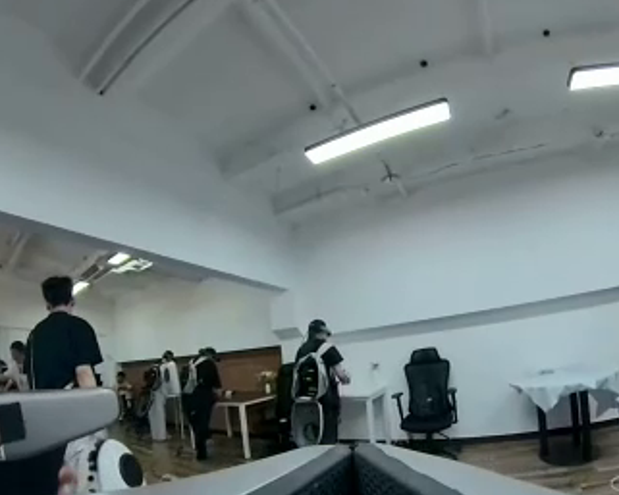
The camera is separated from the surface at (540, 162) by 2.81 m.
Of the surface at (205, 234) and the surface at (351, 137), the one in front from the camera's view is the surface at (351, 137).
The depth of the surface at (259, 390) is 4.10 m.
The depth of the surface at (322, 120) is 2.94 m.
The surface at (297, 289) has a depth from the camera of 4.17 m.
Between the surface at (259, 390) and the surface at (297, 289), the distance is 1.66 m.
